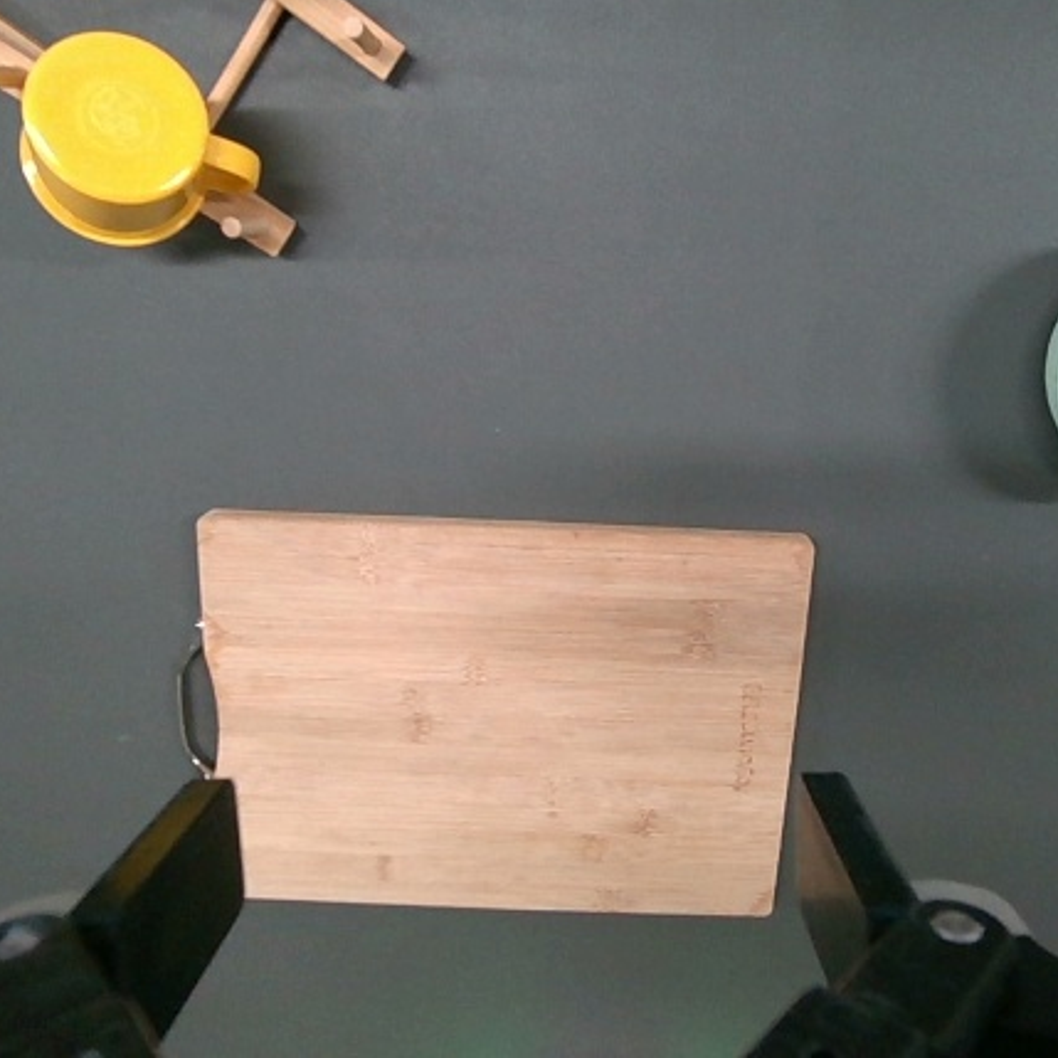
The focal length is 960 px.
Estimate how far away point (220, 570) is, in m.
0.518
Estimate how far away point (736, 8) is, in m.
0.459
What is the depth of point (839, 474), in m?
0.516
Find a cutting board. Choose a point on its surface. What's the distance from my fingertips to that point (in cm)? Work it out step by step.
Where the fingertips would meet: pixel (522, 838), depth: about 16.4 cm
Cutting board: pixel (479, 713), depth: about 53.9 cm
Forward = object depth - fingertip depth = 53.9 - 16.4 = 37.5 cm
Right of the fingertips: about -4.7 cm
Down from the fingertips: about 7.2 cm
Straight-line distance = sqrt(forward^2 + right^2 + down^2) = sqrt(37.5^2 + (-4.7)^2 + 7.2^2) = 38.5 cm
